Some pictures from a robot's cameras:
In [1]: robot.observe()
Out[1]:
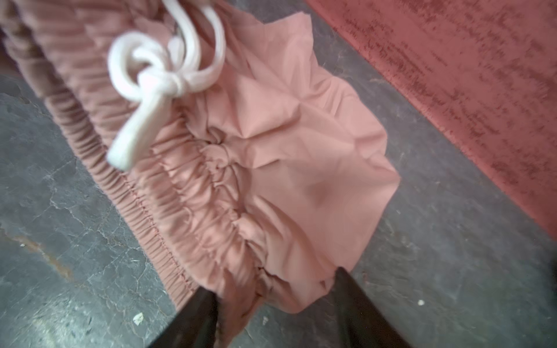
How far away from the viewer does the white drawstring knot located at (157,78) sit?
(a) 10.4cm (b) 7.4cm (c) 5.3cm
b

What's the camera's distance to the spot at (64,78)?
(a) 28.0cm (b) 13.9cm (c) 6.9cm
c

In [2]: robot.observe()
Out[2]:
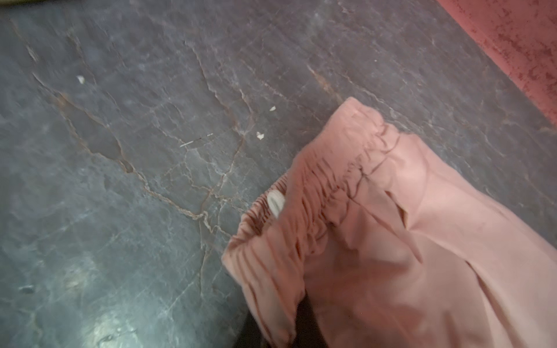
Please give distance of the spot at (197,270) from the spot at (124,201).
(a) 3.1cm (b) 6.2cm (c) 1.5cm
b

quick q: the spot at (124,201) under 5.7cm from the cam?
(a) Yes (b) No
b

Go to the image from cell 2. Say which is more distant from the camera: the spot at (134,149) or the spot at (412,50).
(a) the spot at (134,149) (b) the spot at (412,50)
b

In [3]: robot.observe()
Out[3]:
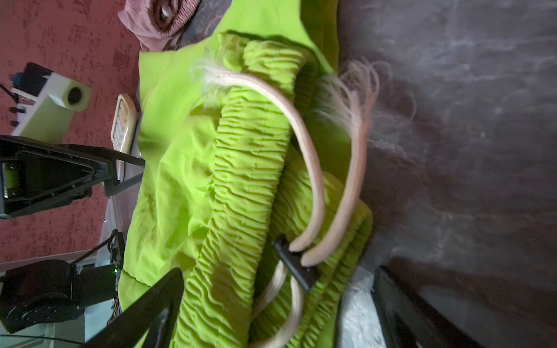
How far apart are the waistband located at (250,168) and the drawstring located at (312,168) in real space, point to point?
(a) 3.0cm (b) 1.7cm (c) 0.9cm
a

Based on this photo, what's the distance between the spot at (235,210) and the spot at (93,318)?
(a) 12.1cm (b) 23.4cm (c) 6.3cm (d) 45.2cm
d

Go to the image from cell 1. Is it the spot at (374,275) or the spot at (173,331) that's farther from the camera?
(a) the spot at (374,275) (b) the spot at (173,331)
a

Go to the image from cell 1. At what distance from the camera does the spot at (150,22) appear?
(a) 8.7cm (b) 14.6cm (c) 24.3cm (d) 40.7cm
a

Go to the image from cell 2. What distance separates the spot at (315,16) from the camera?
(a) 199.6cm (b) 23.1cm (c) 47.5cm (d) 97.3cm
b

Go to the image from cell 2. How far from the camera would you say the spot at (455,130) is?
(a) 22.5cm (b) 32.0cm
a

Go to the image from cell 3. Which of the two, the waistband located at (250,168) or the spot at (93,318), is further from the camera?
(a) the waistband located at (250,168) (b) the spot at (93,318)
b

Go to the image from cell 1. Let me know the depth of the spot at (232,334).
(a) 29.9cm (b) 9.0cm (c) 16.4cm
b

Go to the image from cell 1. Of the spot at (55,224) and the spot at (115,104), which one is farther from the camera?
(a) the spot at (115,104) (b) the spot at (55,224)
b

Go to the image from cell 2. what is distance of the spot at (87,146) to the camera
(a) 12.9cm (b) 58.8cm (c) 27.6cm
a

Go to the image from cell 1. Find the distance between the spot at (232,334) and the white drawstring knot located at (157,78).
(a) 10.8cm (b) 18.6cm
a

